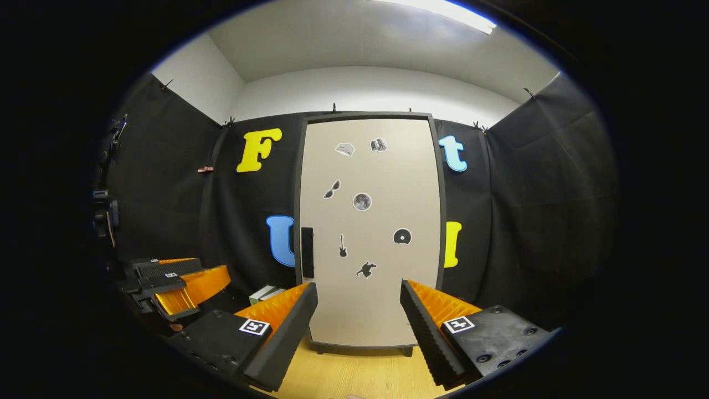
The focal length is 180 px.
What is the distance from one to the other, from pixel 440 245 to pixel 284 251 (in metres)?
0.77

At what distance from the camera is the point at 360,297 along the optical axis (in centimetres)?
39.4

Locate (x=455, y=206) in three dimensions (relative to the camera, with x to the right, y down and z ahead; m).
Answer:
(0.614, 0.019, 0.962)

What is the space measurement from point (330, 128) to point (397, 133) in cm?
18.9

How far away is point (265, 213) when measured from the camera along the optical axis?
86.8cm

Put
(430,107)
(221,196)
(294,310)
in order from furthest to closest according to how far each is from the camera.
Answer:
(430,107)
(221,196)
(294,310)

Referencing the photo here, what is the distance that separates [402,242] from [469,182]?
33.68 inches

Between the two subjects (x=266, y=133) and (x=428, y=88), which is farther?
(x=428, y=88)

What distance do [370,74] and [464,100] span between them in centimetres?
83.8

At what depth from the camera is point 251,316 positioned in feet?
0.23

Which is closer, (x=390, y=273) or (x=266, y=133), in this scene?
(x=390, y=273)

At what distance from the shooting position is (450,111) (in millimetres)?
1048

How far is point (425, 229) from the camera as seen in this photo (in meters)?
0.39

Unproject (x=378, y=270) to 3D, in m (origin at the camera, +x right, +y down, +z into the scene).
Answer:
(0.054, 0.181, 0.398)

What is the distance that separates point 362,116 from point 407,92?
40.03 inches

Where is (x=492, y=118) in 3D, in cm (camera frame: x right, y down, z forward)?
(119.1, -85.0, 102.1)

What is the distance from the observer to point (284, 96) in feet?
3.52

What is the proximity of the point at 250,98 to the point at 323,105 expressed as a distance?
2.133 feet

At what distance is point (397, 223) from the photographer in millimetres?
404

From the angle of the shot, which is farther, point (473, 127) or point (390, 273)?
point (473, 127)

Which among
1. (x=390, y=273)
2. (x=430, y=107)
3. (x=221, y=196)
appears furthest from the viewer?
(x=430, y=107)

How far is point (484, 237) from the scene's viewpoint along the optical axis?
0.82m

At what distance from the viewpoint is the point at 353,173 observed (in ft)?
1.42
